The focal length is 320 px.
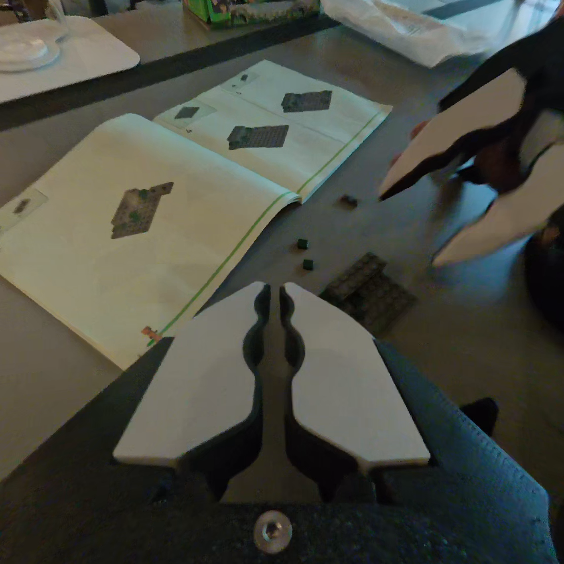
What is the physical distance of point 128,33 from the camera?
452mm

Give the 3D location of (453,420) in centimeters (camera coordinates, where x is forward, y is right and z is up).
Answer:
(7.0, 3.8, -3.1)

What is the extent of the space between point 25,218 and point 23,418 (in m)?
0.151

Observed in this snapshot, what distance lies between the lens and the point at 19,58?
0.368m

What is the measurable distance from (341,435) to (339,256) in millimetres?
201

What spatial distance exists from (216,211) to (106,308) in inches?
4.08

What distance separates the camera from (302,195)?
0.286 meters

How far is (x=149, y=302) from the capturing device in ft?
0.701

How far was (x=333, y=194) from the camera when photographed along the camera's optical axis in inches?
11.80

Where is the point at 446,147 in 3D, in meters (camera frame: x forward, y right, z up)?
(0.199, 0.096, 0.078)

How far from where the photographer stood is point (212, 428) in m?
0.066

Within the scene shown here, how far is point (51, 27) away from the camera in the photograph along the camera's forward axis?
42.7 centimetres

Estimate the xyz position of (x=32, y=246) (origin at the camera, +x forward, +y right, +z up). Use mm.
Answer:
(231, -179, 24)

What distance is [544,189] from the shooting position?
17.2cm

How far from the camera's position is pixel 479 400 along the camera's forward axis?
19.7cm

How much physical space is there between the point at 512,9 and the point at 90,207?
101.1 cm

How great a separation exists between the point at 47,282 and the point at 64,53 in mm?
336
